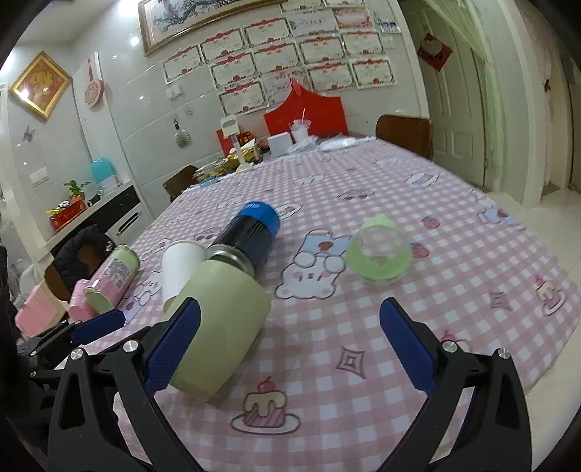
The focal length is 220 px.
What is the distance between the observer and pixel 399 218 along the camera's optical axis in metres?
0.30

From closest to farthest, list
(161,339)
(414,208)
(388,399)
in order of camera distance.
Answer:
1. (161,339)
2. (388,399)
3. (414,208)

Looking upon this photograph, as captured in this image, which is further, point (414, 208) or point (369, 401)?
point (414, 208)

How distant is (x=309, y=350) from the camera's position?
0.570ft

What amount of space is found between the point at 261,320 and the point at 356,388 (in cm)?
9.5

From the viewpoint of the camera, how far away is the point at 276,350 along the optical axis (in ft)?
0.60

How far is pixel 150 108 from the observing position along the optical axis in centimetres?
109.7

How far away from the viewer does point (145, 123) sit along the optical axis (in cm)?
114.9

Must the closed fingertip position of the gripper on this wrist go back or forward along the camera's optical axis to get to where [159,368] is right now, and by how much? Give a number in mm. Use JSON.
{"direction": "back", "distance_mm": 63}

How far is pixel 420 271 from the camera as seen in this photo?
208 millimetres

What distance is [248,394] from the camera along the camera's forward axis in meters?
0.15

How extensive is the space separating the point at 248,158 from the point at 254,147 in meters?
0.07

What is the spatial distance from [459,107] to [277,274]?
230.5cm

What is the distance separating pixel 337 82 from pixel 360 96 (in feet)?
0.52

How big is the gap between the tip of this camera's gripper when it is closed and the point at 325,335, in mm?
79

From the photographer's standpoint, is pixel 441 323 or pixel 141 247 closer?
pixel 441 323

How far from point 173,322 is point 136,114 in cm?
167.9

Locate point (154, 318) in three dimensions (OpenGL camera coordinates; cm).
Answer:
(-18.7, -11.2, -25.5)

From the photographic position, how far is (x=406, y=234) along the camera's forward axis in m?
0.27

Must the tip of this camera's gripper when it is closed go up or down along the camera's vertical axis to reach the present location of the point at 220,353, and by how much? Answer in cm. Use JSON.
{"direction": "down", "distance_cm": 4.6}

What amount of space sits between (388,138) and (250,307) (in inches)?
37.75

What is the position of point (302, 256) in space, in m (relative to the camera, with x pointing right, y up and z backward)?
(0.017, -0.024, -0.291)

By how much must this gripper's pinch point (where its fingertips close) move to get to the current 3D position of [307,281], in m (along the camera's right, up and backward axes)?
(0.019, -0.013, -0.120)

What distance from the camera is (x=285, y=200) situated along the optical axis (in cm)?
46.6

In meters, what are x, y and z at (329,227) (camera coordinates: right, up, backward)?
(0.059, 0.015, -0.332)

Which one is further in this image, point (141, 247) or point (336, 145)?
point (336, 145)

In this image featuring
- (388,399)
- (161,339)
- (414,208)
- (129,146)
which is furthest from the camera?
(129,146)
